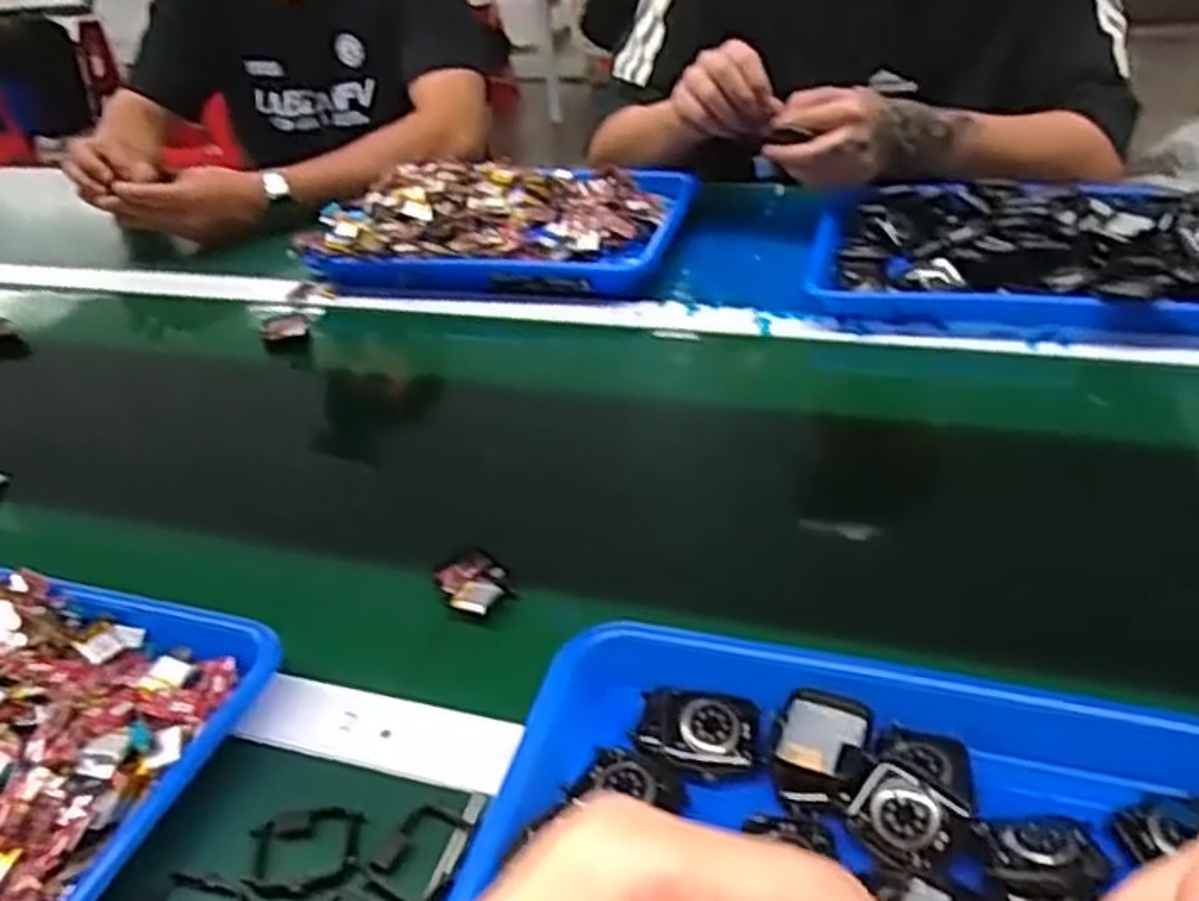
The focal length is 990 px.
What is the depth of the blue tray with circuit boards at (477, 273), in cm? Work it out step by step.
Endpoints: (315, 276), (696, 181)
Real size ≈ 36.8 cm
Apparent size = √((696 − 315)² + (276 − 181)²) = 393 px
Distance from the camera = focal length × real size ÷ apparent size = 990 × 36.8 ÷ 393 = 92.7 cm
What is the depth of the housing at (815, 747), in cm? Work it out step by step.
Endpoints: (817, 690), (817, 806)
Real size ≈ 4.7 cm
Apparent size = 806 − 690 = 116 px
Distance from the camera = focal length × real size ÷ apparent size = 990 × 4.7 ÷ 116 = 40.1 cm
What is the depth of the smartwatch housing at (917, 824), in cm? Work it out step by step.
Endpoints: (857, 791), (954, 852)
Real size ≈ 4.3 cm
Apparent size = √((954 − 857)² + (852 − 791)²) = 115 px
Distance from the camera = focal length × real size ÷ apparent size = 990 × 4.3 ÷ 115 = 37.0 cm
